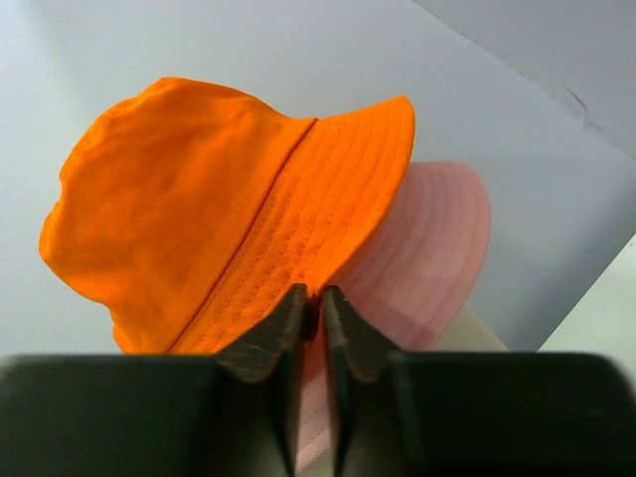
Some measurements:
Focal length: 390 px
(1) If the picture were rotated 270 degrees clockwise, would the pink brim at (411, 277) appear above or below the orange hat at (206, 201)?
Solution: above
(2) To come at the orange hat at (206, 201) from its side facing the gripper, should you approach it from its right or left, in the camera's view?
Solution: right
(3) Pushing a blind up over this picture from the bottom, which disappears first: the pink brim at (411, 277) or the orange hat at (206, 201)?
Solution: the pink brim
